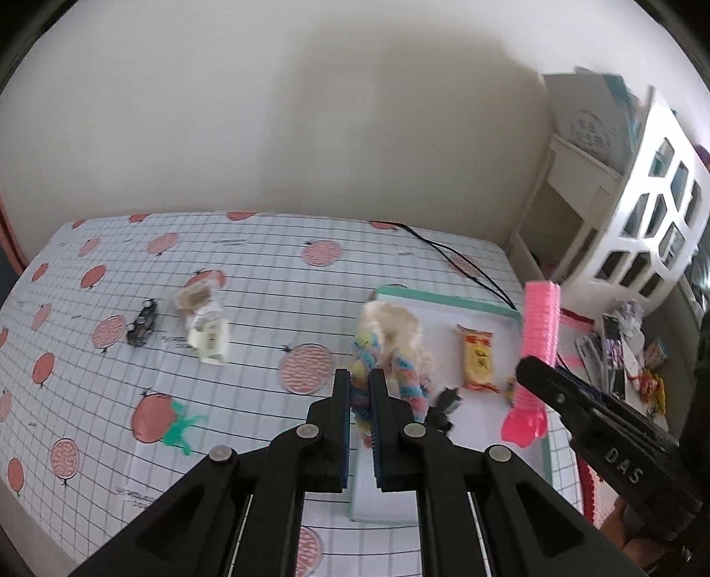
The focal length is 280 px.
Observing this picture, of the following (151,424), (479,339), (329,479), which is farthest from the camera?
(479,339)

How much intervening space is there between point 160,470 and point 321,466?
27.8 centimetres

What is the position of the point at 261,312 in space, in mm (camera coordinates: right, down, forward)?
(-128, 32, 365)

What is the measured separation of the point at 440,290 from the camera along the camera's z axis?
434mm

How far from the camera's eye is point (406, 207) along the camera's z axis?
615 millimetres

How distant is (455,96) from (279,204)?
1.482ft

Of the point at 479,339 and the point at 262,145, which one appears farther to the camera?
the point at 262,145

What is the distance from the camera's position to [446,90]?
41.8cm

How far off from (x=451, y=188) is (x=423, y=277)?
0.261 metres

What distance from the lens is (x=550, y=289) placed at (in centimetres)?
13.6

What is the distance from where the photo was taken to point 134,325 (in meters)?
0.283

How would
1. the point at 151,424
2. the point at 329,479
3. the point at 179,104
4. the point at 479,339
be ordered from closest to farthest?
the point at 329,479 < the point at 151,424 < the point at 479,339 < the point at 179,104

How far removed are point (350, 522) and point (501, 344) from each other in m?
0.313

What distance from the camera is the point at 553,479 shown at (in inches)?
8.79

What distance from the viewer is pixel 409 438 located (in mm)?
72

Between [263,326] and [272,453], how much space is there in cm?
30.0

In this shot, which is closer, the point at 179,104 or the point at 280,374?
the point at 280,374

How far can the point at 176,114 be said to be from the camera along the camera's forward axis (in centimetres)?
43.3

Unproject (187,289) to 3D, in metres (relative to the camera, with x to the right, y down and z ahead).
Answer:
(-0.238, -0.001, 0.344)

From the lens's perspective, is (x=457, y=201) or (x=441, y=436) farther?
(x=457, y=201)

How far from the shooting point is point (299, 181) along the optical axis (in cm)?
57.6

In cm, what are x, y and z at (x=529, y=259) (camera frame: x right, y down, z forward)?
(39.2, -7.2, 53.7)

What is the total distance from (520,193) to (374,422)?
667 mm
